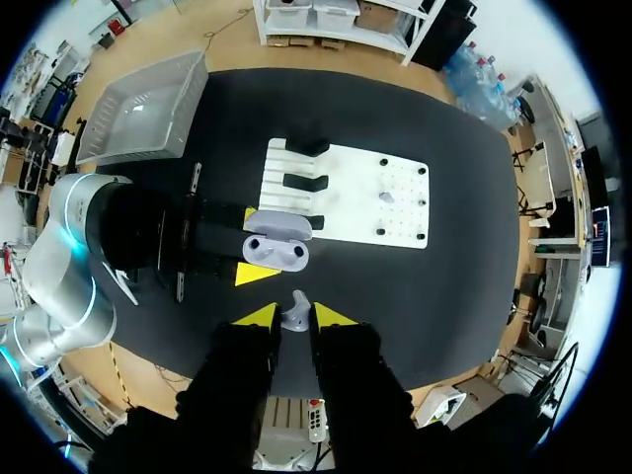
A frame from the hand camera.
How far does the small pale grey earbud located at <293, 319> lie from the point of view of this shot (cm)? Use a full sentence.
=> Relative to the camera, the small pale grey earbud located at <293, 319> sits at a depth of 10.4cm.
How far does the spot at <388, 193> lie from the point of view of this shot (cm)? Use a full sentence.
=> The distance from the camera to the spot at <388, 193> is 29.8cm.
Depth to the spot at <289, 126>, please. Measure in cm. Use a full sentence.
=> From the viewpoint of this photo, the spot at <289, 126> is 33.5cm away.
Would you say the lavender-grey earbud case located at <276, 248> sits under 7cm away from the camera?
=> no
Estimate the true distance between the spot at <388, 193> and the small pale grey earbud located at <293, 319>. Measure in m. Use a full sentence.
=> Taking depth into account, the spot at <388, 193> and the small pale grey earbud located at <293, 319> are 0.258m apart.
